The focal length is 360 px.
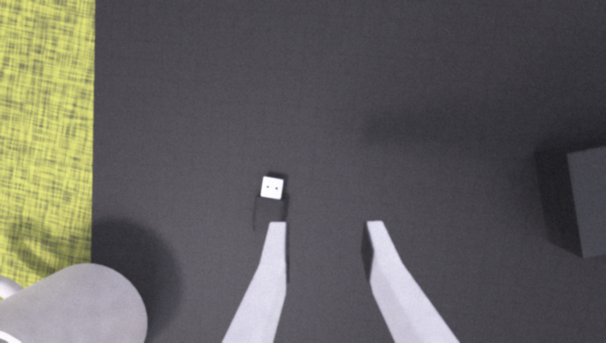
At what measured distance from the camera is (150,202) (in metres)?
0.225

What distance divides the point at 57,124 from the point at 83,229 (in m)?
0.069

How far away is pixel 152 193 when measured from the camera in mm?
224

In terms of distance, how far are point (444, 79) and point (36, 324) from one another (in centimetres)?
24.4

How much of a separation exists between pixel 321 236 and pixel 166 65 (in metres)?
0.140

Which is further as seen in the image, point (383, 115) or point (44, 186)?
point (44, 186)

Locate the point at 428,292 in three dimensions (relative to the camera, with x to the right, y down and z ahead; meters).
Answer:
(0.077, 0.074, 0.218)

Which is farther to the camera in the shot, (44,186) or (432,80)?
(44,186)

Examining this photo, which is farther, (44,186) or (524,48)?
(44,186)

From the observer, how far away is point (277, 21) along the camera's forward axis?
0.208m

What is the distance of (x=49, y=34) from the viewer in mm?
220

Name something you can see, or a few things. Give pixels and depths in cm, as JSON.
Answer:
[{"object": "mug", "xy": [73, 308], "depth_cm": 18.7}, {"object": "plug", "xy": [269, 204], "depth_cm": 21.1}]

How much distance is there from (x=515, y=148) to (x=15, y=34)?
0.310 meters

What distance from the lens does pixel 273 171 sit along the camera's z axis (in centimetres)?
21.7

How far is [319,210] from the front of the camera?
21.8 cm

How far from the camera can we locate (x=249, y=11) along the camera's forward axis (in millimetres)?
209

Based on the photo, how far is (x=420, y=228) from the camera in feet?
0.703

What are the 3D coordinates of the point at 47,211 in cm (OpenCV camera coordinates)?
(-16.6, 2.6, 23.1)
